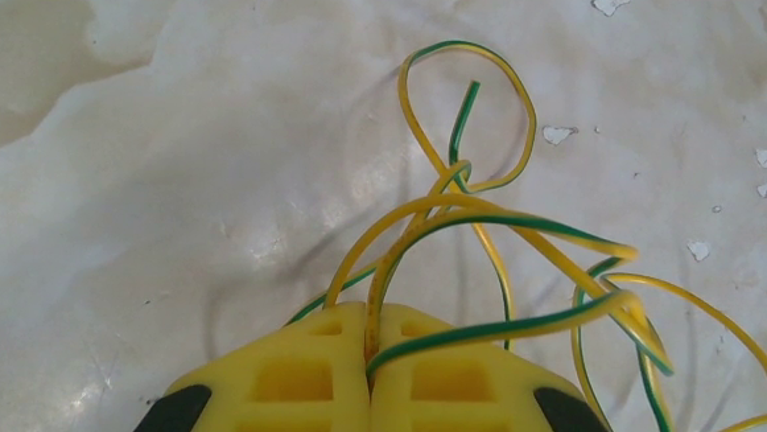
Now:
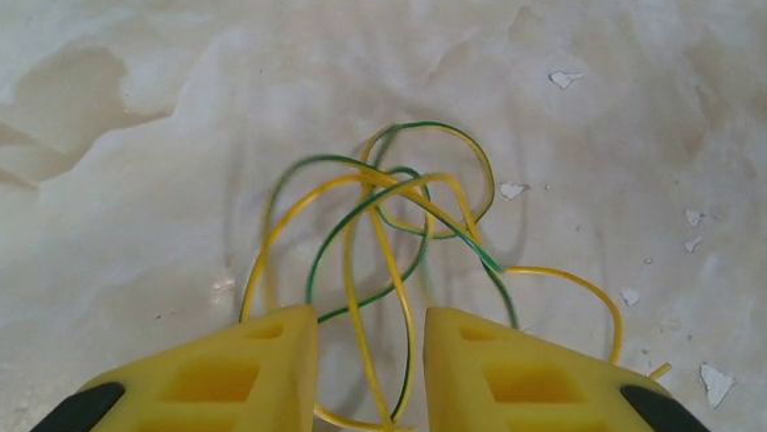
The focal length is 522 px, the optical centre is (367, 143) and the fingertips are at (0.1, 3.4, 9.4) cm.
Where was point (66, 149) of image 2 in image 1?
[24, 109]
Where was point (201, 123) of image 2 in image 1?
[186, 71]
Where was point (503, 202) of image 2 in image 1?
[547, 149]
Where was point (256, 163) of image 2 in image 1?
[255, 115]
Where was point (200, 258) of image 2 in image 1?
[194, 230]
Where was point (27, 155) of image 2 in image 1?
out of view
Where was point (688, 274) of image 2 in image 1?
[763, 221]
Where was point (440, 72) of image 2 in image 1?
[465, 1]
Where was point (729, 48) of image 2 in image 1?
out of view
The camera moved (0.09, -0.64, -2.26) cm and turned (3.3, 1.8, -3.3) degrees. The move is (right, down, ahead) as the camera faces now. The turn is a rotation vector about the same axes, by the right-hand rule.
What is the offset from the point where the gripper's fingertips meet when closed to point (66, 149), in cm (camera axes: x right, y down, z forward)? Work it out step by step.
Same point in image 1: (24, 109)
Lens distortion: small
With the camera's turn undone = (24, 109) rotated by (-3.3, -1.8, 3.3) degrees = (3, 118)
Shift in x = 3 - 66 = -63 px
Pixels from centre = 3 - 367 = -364 px
Depth = (focal length · move right - pixels from centre · move ahead) / shift = (522 · 0.09 - (-364) · (-2.26)) / (-63) = (46.98 - 822.64) / (-63) = -775.66 / (-63) = 12.3 cm
Right of the camera = (x - centre x) · depth / focal length = (66 - 367) · 12.3 / 522 = -7.1 cm
Down from the camera = (y - centre y) · depth / focal length = (149 - 143) · 12.3 / 522 = 0.1 cm
Offset = (right, down, depth) - fingertips = (-7.1, 0.1, 12.3) - (0.1, 3.4, 9.4) = (-7.2, -3.3, 2.9) cm
Between the fingers? no
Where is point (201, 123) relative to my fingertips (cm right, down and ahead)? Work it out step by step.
Same point in image 1: (186, 71)
Lens distortion: small
With the camera's turn undone = (186, 71) rotated by (-3.3, -1.8, 3.3) degrees = (172, 90)
Shift in y = 90 - 123 = -33 px
Pixels from centre = 90 - 143 = -53 px
Depth = (focal length · move down - pixels from centre · move ahead) / shift = (522 · (-0.64) - (-53) · (-2.26)) / (-33) = (-334.08 - 119.78) / (-33) = -453.86 / (-33) = 13.8 cm
Right of the camera = (x - centre x) · depth / focal length = (201 - 367) · 13.8 / 522 = -4.4 cm
Down from the camera = (y - centre y) · depth / focal length = (123 - 143) · 13.8 / 522 = -0.5 cm
Offset = (right, down, depth) - fingertips = (-4.4, -0.5, 13.8) - (0.1, 3.4, 9.4) = (-4.5, -3.9, 4.4) cm
Between the fingers? no
